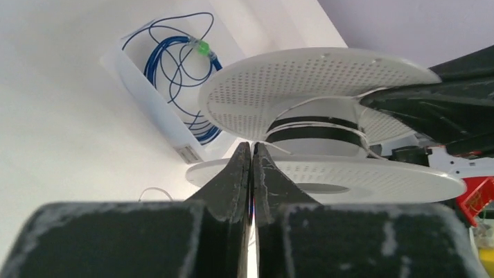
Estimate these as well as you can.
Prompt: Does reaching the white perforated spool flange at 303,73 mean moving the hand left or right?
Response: right

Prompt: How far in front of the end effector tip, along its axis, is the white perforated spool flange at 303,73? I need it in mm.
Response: approximately 61 millimetres

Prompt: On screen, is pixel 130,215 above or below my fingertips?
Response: below

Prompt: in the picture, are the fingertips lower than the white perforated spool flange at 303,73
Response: yes

